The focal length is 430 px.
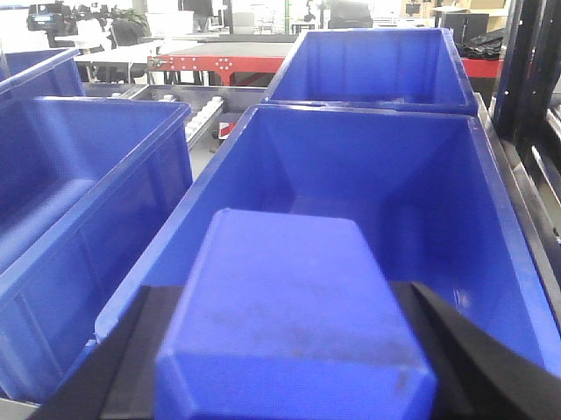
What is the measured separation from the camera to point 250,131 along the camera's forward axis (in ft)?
2.212

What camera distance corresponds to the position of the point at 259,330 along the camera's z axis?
0.226 ft

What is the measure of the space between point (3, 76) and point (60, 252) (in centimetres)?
62.7

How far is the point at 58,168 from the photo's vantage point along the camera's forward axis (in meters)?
0.867

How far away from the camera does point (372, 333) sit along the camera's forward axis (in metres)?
0.071

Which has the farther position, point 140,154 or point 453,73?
point 453,73

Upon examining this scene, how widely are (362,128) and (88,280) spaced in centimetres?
44.9

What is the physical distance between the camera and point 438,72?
1026mm

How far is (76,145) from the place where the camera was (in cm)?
83.1

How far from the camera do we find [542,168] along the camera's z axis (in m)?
0.875

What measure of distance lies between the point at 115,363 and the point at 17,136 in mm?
867

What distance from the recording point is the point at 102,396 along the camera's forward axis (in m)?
0.070

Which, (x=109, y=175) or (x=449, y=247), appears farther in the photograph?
(x=449, y=247)

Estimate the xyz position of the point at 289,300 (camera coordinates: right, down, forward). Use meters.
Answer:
(0.002, 0.019, 0.078)

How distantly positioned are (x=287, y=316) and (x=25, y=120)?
0.903 metres

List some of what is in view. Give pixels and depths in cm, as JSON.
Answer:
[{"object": "dark upright post", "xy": [526, 52], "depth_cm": 89.9}, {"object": "side bin", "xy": [80, 184], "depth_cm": 86.6}, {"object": "deep blue bin", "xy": [220, 201], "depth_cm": 55.8}]

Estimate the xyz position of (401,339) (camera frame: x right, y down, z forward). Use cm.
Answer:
(1.9, 2.3, 7.0)

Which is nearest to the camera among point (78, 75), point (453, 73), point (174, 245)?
point (174, 245)
